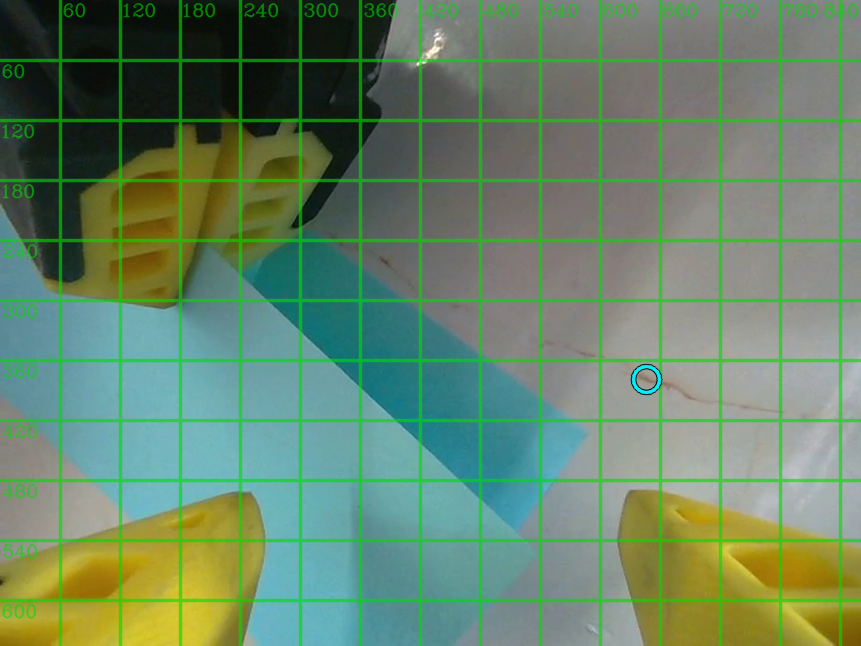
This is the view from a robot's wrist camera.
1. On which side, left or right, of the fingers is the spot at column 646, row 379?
right
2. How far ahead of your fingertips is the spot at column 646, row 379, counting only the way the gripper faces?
around 3.9 cm
